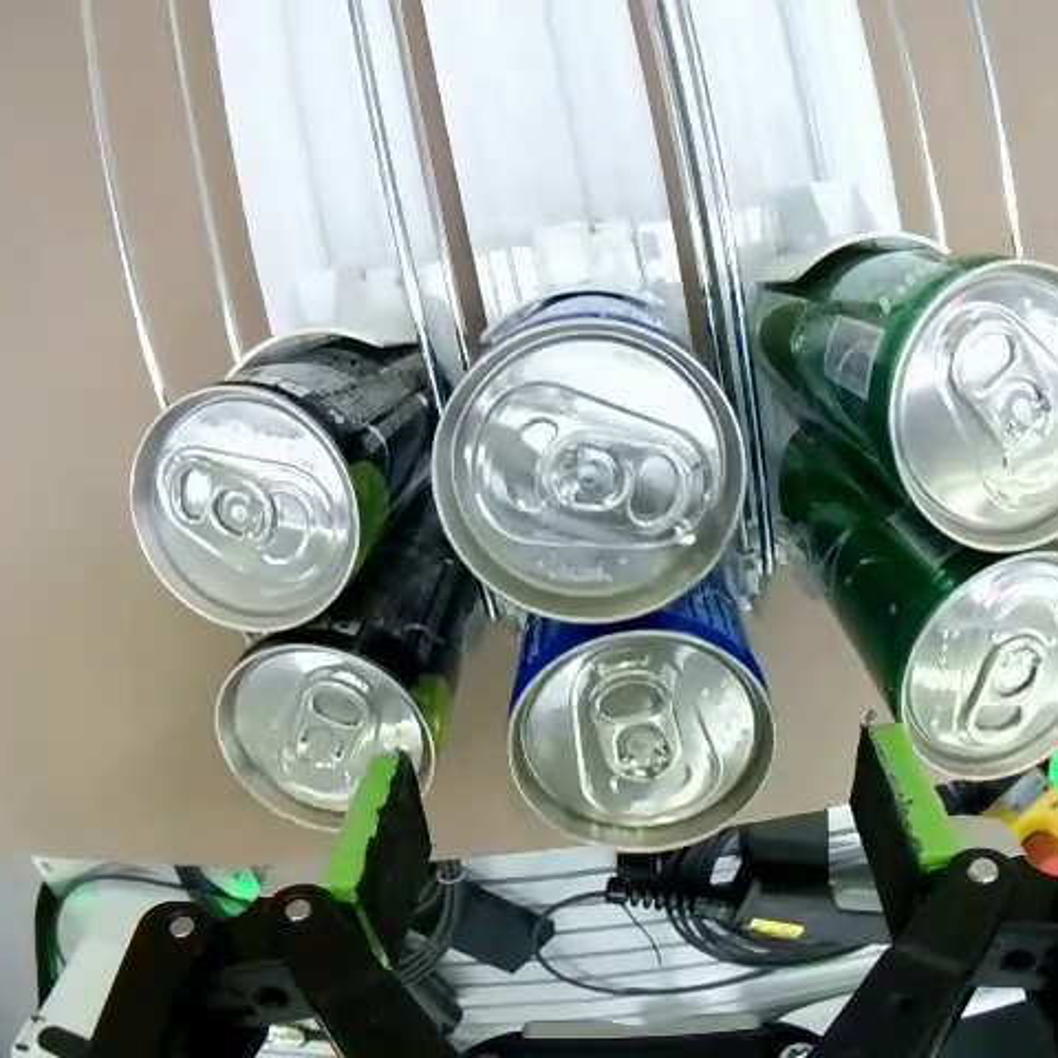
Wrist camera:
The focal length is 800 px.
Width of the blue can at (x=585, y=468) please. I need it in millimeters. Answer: roughly 51 mm
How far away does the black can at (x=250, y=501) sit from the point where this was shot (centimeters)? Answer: Maybe 14.9 cm.
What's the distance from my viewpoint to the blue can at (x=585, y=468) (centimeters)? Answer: It's 12.8 cm away.
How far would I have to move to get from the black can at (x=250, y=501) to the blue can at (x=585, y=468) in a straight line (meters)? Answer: 0.069 m
